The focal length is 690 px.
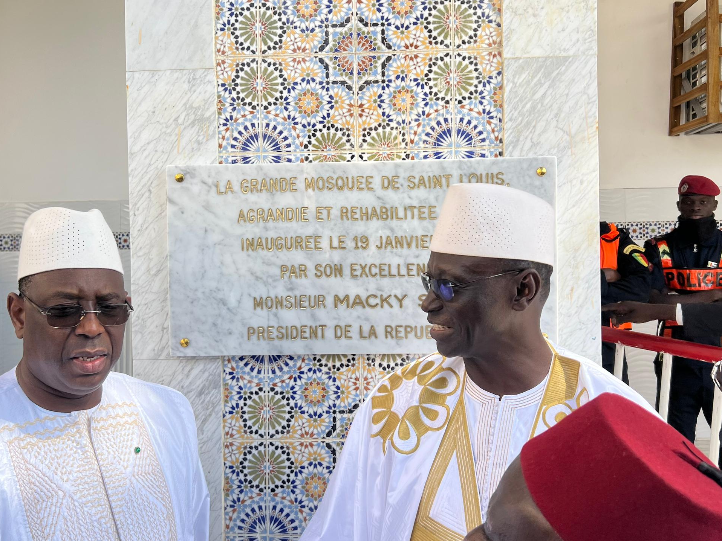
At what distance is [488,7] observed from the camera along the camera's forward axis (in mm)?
2604

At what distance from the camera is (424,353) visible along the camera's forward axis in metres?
2.68

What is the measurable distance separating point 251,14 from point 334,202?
2.62 ft

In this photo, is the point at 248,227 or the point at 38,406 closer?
the point at 38,406

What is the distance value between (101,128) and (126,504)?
5272 millimetres

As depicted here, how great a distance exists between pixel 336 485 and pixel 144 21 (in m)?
1.93

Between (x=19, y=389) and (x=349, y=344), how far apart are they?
1269 mm

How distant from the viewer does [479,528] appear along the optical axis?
83 centimetres

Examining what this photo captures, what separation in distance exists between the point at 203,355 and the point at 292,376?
36 cm

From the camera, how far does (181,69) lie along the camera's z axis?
2.65 meters

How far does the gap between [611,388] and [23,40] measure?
6436 millimetres

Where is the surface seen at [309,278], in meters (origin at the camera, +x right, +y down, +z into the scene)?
(-0.20, 0.03, 2.66)

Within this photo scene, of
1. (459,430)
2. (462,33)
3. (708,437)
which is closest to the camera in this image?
(459,430)

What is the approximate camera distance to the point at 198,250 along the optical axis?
266cm

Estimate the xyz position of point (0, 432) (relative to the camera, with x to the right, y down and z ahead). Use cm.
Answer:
(-86, 38, 161)

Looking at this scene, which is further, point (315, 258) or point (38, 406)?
point (315, 258)

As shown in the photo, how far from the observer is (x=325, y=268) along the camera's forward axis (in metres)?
2.66

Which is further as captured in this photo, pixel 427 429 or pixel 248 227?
pixel 248 227

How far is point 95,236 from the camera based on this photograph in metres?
1.72

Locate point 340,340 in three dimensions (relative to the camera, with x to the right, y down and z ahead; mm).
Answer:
(-82, 273, 2674)

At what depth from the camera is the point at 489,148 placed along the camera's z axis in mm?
2629

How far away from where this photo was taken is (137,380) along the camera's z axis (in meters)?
1.94

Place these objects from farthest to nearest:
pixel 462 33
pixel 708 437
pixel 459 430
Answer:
pixel 708 437
pixel 462 33
pixel 459 430
